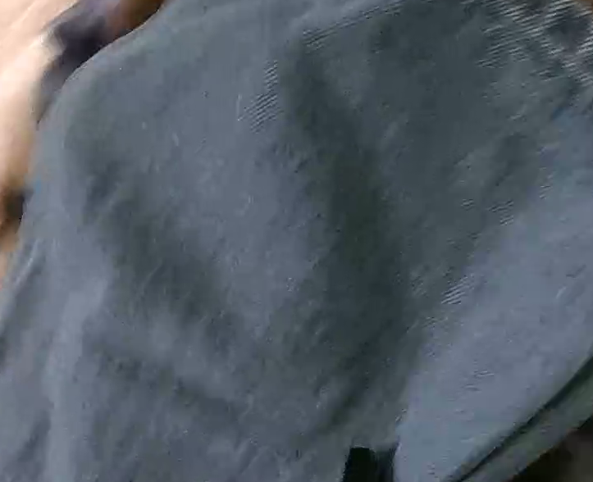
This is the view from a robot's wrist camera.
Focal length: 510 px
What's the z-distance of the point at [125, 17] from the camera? Roughly 0.155 meters.
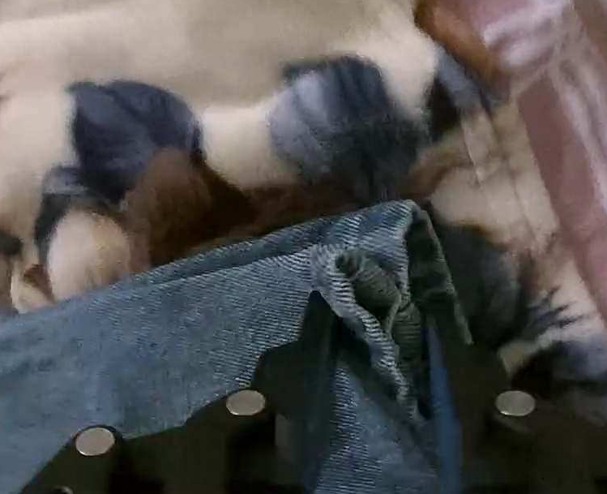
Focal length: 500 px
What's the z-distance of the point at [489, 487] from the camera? Roughly 0.058 meters.
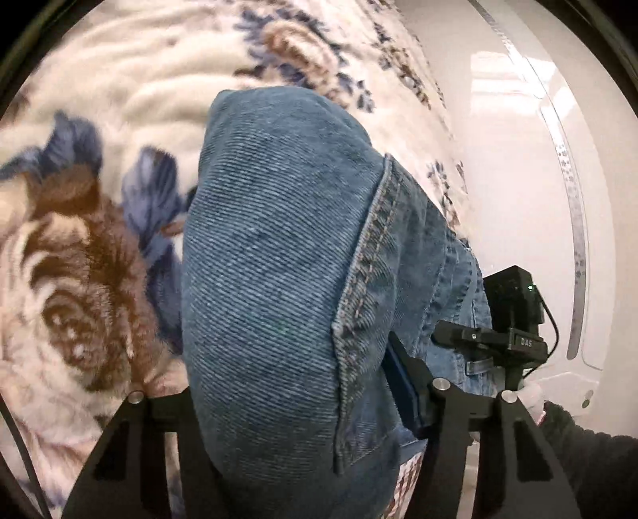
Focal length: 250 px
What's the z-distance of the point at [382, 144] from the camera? Roughly 0.243 meters.
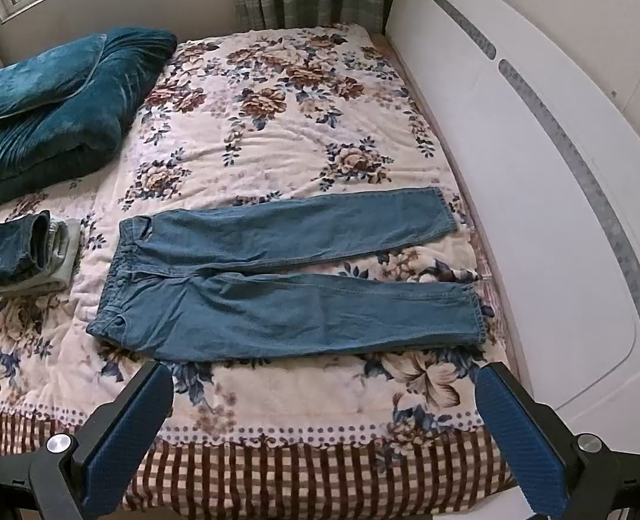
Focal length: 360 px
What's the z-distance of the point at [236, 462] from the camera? Roughly 0.579 meters.
